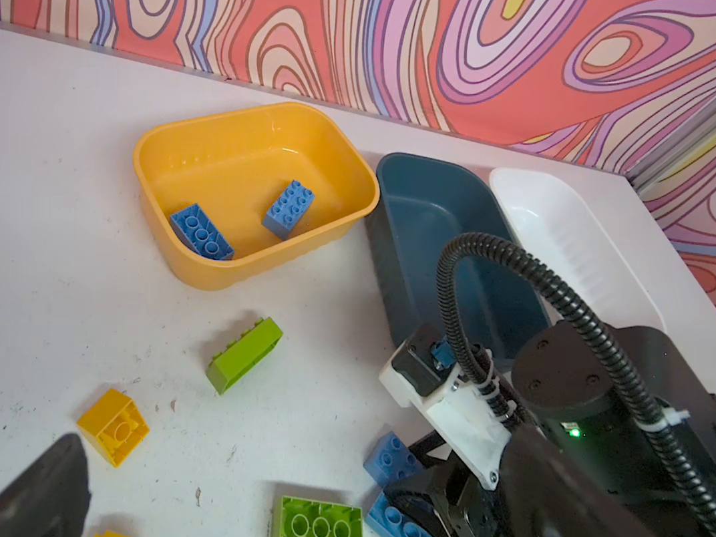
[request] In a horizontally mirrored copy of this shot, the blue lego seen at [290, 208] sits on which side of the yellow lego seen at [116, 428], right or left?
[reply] left
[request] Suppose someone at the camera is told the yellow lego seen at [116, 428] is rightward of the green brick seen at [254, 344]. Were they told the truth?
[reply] no
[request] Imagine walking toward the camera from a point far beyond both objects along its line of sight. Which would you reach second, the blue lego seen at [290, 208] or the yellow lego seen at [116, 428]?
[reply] the yellow lego
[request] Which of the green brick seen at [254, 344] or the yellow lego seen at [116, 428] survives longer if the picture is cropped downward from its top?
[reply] the yellow lego
